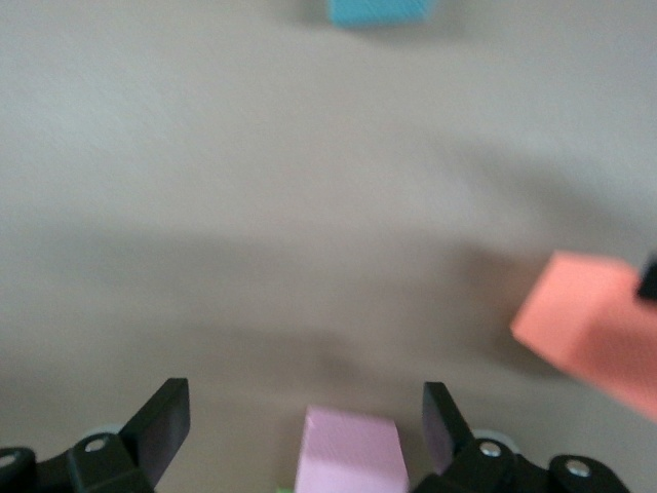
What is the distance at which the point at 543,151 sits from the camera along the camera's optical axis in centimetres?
24.7

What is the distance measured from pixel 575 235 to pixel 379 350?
0.14m

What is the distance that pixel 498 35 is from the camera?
0.792ft

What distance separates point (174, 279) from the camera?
0.860ft

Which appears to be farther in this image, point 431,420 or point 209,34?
point 209,34

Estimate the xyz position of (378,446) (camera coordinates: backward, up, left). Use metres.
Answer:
(-0.235, -0.116, -0.028)

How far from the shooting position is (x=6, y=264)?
0.870 ft

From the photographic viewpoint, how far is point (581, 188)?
248mm

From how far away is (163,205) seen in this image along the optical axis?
258 mm

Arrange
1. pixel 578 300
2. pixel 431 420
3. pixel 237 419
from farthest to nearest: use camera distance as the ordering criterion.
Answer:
pixel 237 419, pixel 578 300, pixel 431 420

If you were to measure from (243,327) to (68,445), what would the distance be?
0.498 ft

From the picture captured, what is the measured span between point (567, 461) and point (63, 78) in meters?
0.32

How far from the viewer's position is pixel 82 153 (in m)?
0.26

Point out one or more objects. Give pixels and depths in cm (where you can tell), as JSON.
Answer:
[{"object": "pink block", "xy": [346, 455], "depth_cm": 22.1}, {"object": "orange block", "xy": [589, 335], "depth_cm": 19.5}, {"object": "light blue block", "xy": [380, 11]}]

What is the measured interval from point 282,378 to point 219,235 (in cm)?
10.3

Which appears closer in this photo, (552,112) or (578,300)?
(578,300)

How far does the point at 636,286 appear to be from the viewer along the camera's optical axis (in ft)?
0.60

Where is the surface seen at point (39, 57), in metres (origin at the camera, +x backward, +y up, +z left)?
(-0.252, 0.124, 0.187)
